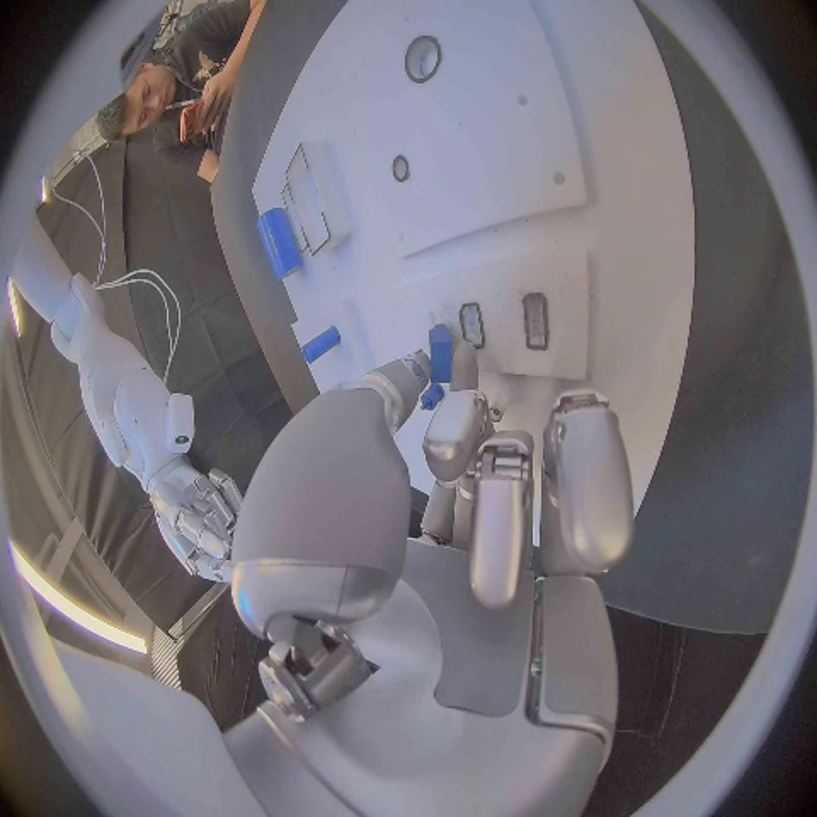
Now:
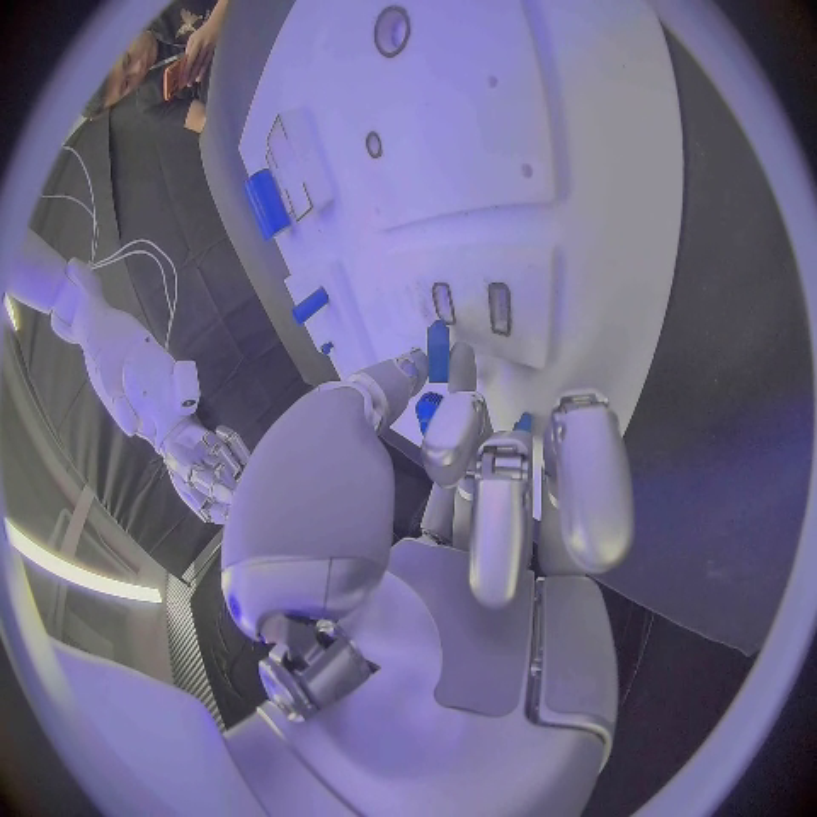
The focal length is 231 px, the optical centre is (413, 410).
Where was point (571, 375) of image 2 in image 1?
[608, 385]
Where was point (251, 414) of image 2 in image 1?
[249, 471]
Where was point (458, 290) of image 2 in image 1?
[489, 308]
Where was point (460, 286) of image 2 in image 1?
[491, 304]
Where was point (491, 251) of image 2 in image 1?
[525, 262]
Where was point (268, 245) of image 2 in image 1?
[276, 289]
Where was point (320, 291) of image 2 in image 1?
[331, 331]
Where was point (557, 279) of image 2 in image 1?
[590, 285]
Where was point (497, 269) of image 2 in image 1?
[532, 280]
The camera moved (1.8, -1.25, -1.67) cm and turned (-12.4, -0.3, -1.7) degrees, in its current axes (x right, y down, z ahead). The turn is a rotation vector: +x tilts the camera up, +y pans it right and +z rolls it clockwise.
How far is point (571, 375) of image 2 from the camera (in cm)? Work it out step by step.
In image 1: (608, 385)
Lens distortion: too large to triangulate
Depth ≈ 10.7 cm
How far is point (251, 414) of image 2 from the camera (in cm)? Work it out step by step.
In image 1: (249, 471)
Lens distortion: too large to triangulate
Depth ≈ 102.6 cm
